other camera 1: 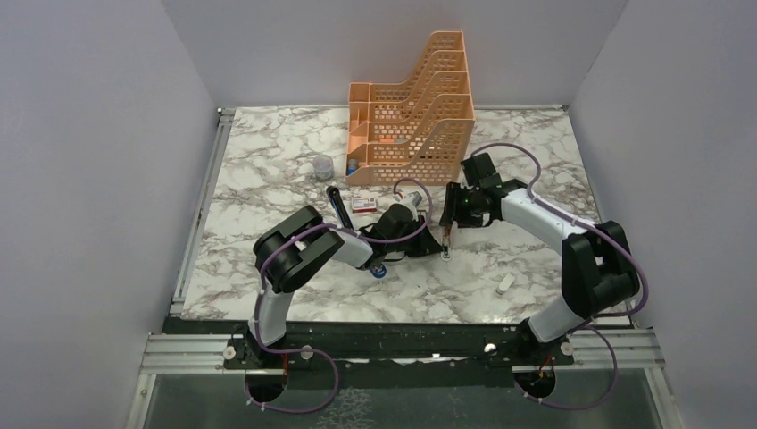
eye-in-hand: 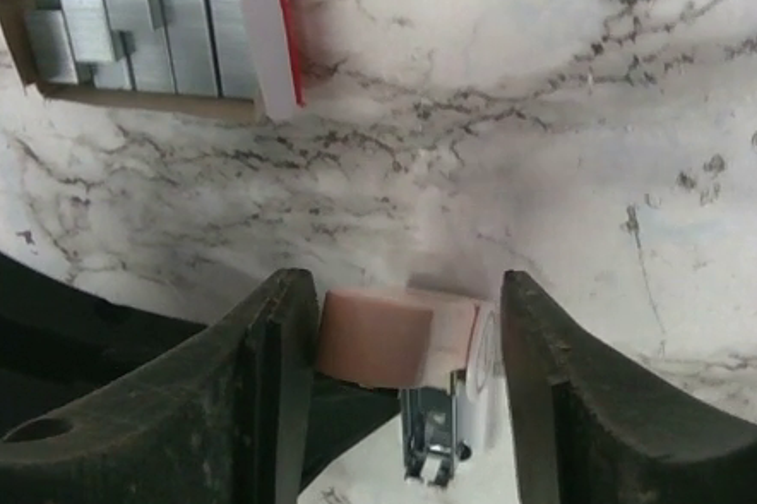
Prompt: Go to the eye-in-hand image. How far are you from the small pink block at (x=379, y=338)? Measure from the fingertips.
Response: 0.013 m

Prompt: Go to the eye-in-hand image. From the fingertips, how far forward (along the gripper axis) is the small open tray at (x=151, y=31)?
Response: 0.070 m

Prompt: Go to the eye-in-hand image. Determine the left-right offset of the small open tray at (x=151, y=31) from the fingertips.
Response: left 0.066 m

